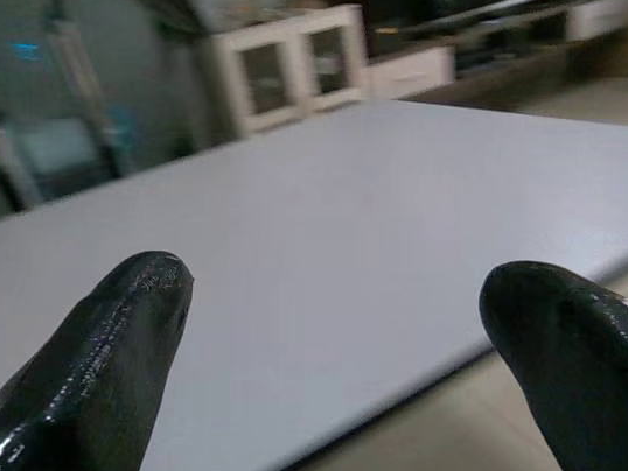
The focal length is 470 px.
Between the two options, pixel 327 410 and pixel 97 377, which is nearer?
pixel 97 377

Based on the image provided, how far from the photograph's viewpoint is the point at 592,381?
71 mm

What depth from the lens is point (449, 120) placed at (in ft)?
2.483

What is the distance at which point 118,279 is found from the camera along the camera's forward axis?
8.1cm

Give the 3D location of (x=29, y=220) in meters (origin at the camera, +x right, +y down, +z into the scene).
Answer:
(-0.523, -0.027, 0.857)

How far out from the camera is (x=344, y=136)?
0.808 m

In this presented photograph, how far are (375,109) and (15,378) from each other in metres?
0.894

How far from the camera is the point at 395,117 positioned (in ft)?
2.737

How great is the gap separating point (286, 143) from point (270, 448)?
678mm

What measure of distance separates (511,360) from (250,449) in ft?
0.547

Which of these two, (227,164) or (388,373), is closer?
(388,373)

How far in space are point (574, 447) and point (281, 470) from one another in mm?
169

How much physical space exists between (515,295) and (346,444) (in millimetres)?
168

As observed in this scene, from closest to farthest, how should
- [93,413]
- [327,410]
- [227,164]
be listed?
[93,413], [327,410], [227,164]

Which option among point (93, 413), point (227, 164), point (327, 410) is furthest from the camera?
point (227, 164)

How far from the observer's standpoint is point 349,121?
2.857ft

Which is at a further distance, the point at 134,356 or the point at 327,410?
the point at 327,410

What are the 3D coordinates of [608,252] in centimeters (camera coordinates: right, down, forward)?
(19.9, 1.2, 32.2)

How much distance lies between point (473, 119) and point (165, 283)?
72.2cm

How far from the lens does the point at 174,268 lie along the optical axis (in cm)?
9.6

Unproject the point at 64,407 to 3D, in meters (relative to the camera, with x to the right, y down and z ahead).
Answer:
(-0.030, 0.021, 0.056)

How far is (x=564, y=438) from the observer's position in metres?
0.080

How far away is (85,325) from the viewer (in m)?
0.068
